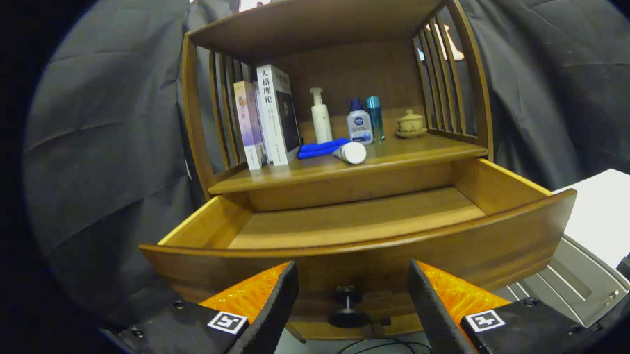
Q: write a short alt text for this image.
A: a gripper facing a wooden cabinet with an open, empty-looking drawer and assorted items on the shelf above.
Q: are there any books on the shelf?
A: yes, on the left side
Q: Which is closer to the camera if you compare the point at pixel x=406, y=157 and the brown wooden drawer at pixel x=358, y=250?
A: brown wooden drawer
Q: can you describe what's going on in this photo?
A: a gripper with two dark fingers and orange pads is in front of a wooden cabinet with its drawer pulled open. the shelf above holds a couple of books, some bottles, a folded blue item and a small lidded pot. dark grey fabric hangs behind it all.
